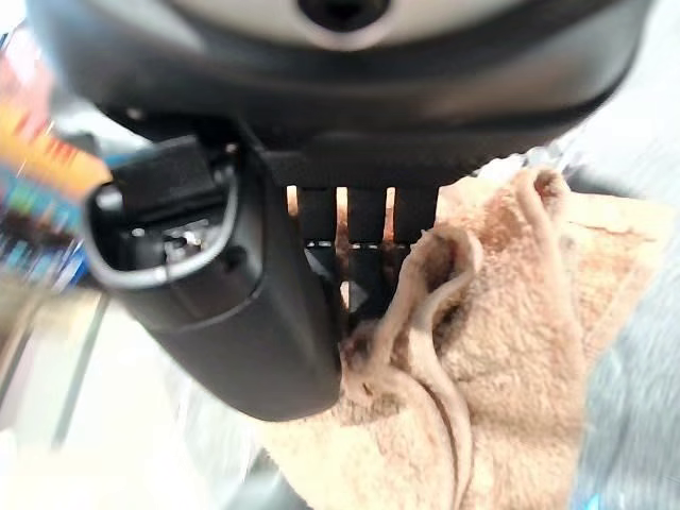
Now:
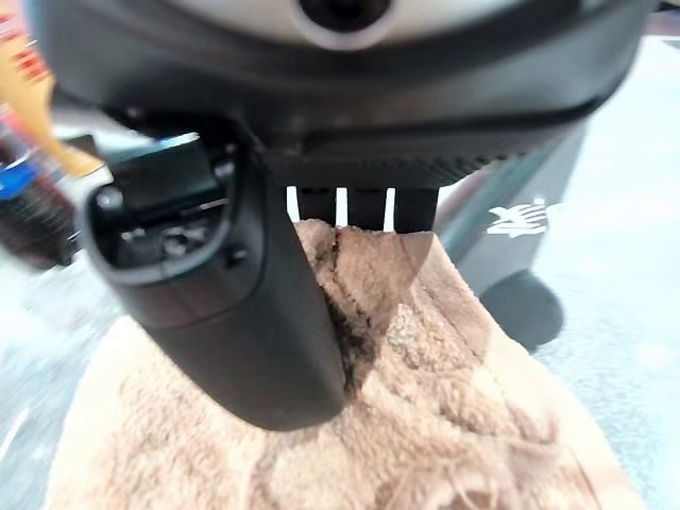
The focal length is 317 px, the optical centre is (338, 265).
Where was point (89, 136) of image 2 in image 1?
on the gripper
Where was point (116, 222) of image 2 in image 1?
on the gripper
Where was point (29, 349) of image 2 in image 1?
hidden
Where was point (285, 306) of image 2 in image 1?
on the gripper
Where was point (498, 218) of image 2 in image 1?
hidden
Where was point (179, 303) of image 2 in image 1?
on the gripper
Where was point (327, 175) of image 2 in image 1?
on the gripper
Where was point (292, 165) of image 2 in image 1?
on the gripper
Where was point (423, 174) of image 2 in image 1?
on the gripper
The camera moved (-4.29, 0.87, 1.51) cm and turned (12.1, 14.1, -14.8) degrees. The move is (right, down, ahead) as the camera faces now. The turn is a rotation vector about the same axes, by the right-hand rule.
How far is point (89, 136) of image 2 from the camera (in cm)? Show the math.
Match in image 1: it moves with the camera, so can't triangulate
Estimated depth ≈ 5.7 cm
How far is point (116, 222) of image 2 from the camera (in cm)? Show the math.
Match in image 1: it moves with the camera, so can't triangulate
Estimated depth ≈ 6.0 cm
